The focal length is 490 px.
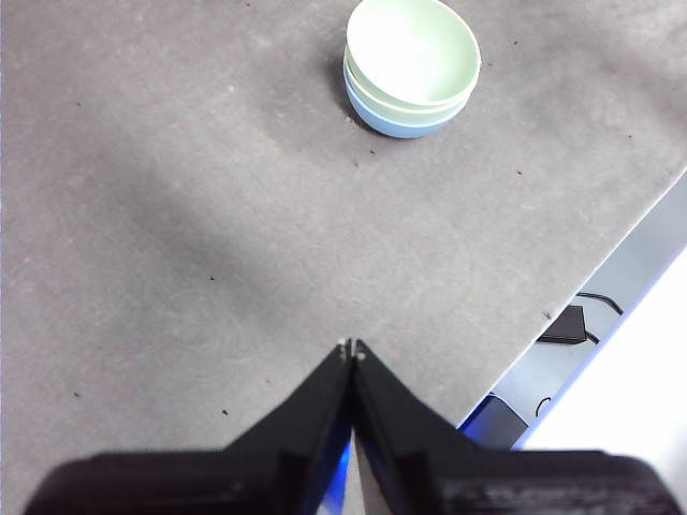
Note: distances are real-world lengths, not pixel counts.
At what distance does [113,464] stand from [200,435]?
0.397 metres

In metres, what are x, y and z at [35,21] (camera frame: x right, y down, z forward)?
(-0.355, -0.266, 0.547)

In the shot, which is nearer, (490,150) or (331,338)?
(331,338)

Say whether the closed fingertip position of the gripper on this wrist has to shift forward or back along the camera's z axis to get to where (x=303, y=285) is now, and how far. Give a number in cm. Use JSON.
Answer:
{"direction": "forward", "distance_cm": 34.1}

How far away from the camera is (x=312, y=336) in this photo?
458 mm

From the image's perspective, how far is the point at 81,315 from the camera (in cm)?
44.0

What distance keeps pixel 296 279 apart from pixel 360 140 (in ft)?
0.584

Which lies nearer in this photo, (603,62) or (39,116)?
(39,116)

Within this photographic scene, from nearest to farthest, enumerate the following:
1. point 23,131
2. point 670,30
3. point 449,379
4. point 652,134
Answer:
point 449,379 < point 23,131 < point 652,134 < point 670,30

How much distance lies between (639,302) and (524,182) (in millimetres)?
177

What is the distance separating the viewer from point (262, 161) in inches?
20.41

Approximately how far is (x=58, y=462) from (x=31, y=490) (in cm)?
2.7

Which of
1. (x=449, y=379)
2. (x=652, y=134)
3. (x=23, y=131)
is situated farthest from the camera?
(x=652, y=134)

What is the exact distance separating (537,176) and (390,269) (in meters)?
0.211

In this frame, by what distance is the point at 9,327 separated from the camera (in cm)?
43.0

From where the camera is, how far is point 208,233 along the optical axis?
48.2 centimetres

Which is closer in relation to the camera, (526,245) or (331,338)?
(331,338)

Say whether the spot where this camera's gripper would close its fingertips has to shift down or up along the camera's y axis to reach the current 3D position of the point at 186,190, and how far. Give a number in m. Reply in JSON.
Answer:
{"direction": "up", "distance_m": 0.096}

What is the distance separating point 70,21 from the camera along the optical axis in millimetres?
552

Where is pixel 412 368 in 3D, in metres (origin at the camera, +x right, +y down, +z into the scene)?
(0.058, 0.104, 0.459)

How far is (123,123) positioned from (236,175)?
0.131 m

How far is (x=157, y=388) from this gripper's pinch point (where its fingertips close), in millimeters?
349

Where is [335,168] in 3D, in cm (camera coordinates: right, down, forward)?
(-1.7, -9.7, 52.5)

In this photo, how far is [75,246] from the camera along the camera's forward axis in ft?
1.516

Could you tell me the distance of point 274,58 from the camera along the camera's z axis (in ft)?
1.869

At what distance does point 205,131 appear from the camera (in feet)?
1.717

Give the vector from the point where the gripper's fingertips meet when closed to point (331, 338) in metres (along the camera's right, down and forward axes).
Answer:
(-0.019, 0.049, 0.327)
